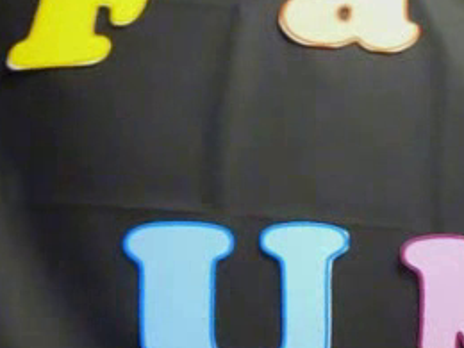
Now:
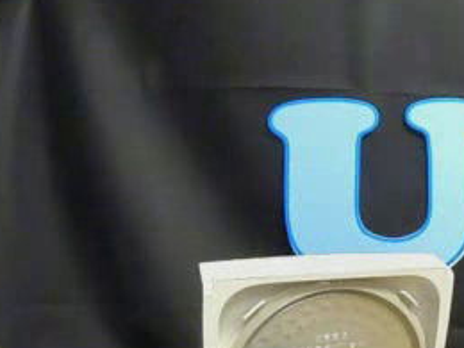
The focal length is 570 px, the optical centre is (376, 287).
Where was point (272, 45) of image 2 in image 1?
[130, 161]
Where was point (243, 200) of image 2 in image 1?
[100, 323]
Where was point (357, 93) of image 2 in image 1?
[214, 216]
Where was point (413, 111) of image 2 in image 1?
[268, 236]
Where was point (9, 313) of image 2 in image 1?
out of view
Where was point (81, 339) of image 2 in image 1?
out of view
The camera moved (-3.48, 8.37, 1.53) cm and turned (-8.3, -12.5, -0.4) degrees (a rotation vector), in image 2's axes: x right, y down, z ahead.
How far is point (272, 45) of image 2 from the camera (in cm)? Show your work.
Same point in image 1: (130, 161)
Lens distortion: too large to triangulate
Depth by eye ≈ 79.1 cm
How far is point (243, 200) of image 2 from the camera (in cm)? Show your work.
Same point in image 1: (100, 323)
Lens distortion: too large to triangulate
Depth by eye ≈ 83.2 cm
